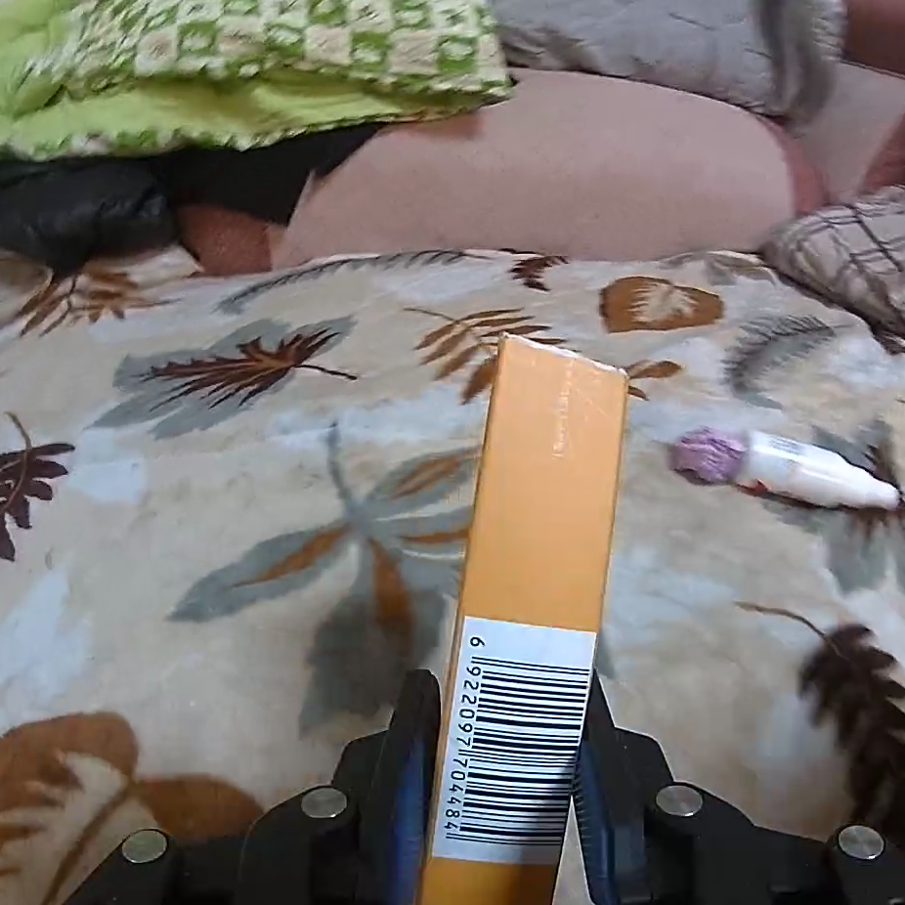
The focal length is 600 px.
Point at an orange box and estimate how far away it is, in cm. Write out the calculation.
Pixel: (530, 606)
Endpoints: (456, 624), (595, 644)
Span in pixels = sqrt((595 - 456)^2 + (644 - 624)^2) = 140 px
True span: about 2.3 cm
Depth = focal length * true span / span in pixels = 600 * 2.3 / 140 = 9.9 cm
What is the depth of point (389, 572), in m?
0.219
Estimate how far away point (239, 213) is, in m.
0.468
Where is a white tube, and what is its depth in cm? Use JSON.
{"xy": [796, 469], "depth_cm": 27.7}
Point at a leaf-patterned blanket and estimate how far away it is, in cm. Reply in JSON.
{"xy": [78, 562], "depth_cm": 19.8}
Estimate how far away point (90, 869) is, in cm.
11.6
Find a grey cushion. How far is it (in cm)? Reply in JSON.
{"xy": [736, 41], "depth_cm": 57.6}
